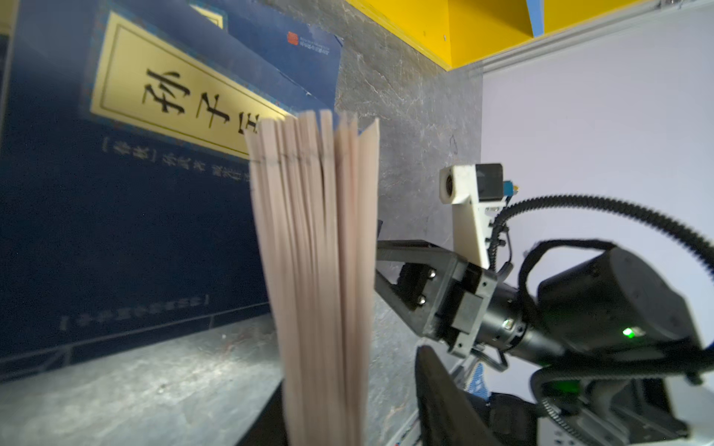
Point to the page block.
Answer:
(316,251)

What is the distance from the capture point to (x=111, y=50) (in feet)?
0.282

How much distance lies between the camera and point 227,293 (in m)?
0.131

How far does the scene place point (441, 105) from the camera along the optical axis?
1.427 ft

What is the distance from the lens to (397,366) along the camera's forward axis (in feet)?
1.038

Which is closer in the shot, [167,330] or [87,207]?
[87,207]

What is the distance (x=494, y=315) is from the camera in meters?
0.205

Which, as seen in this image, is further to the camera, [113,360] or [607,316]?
[607,316]

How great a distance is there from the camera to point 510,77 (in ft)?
2.333

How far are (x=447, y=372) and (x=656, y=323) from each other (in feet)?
0.533

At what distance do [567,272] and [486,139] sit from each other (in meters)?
0.629

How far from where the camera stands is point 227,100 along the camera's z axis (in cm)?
11.8

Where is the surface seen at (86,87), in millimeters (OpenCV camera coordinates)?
(-92, -41, 84)

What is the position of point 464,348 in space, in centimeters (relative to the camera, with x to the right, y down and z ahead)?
(7.4, 8.6, 18.0)

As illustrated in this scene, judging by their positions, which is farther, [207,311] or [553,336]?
[553,336]

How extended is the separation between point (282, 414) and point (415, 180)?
327mm

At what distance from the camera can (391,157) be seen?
0.304 meters

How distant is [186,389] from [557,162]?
32.45 inches
